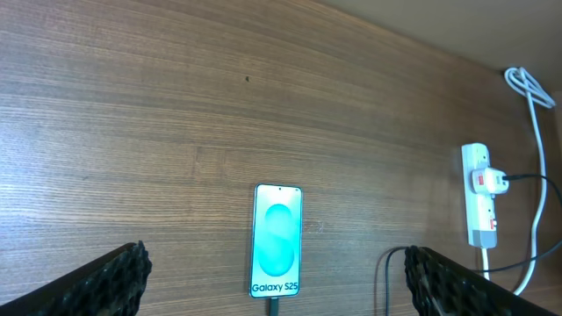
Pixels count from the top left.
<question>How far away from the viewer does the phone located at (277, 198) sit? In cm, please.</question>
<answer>38.9 cm</answer>
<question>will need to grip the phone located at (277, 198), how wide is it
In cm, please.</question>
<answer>6.8 cm</answer>
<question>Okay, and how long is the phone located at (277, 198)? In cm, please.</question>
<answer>14.2 cm</answer>
